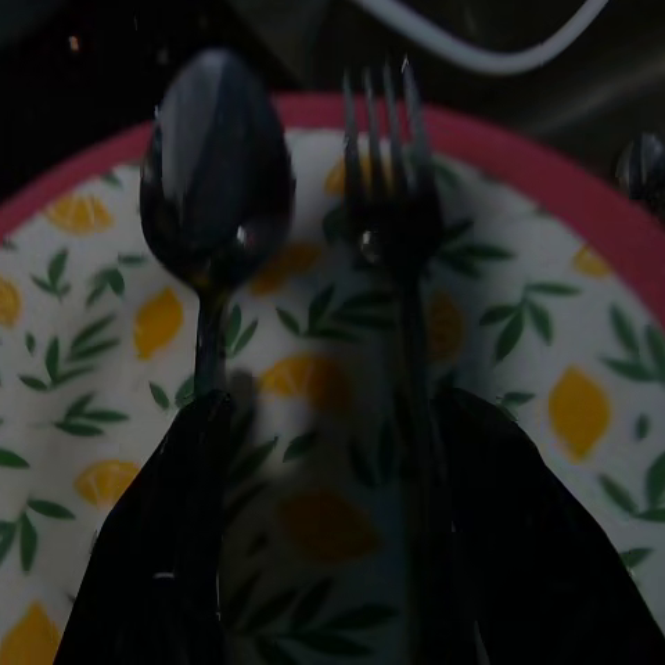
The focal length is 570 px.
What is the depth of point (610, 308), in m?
0.139
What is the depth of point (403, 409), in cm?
13.8
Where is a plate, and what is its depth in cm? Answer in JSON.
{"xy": [20, 391], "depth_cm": 14.8}
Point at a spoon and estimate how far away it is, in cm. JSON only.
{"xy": [216, 172], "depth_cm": 15.4}
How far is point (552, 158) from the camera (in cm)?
15.2
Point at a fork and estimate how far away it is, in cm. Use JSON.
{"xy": [395, 222], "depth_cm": 15.5}
